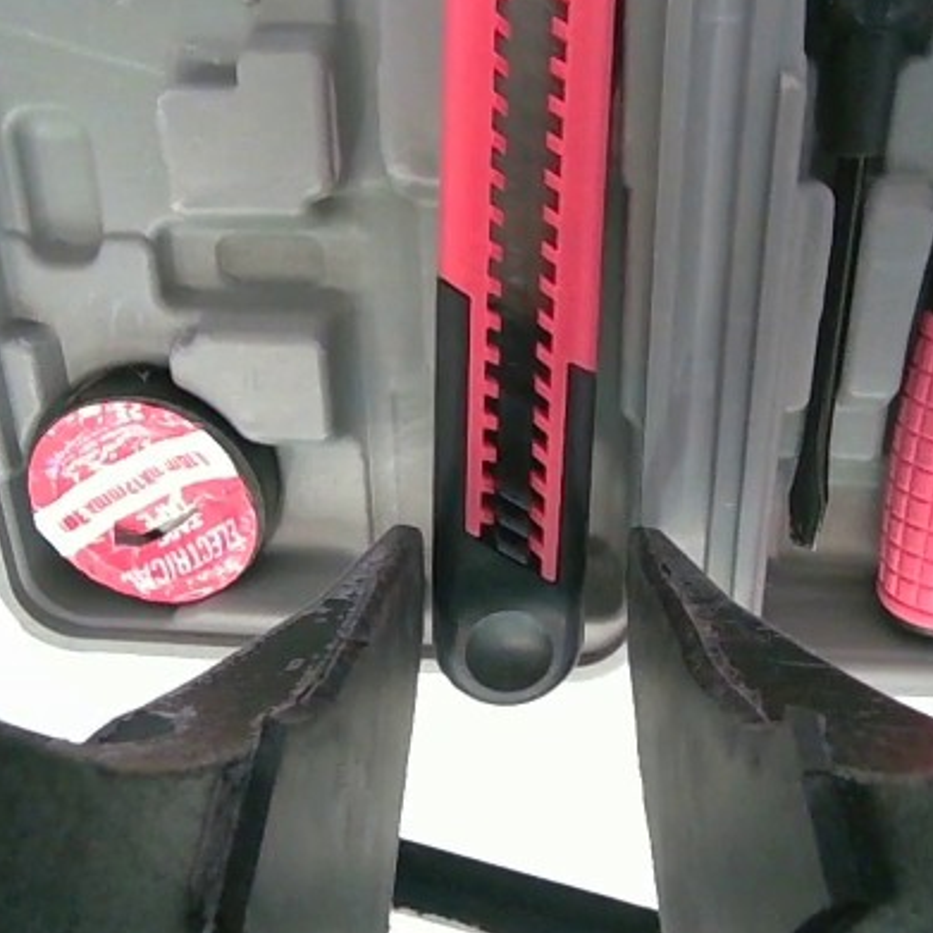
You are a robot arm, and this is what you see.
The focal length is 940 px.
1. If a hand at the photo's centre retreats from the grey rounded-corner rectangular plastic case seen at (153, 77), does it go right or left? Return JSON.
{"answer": "right"}
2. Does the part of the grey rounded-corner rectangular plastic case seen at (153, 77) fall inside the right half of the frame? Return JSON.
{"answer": "no"}
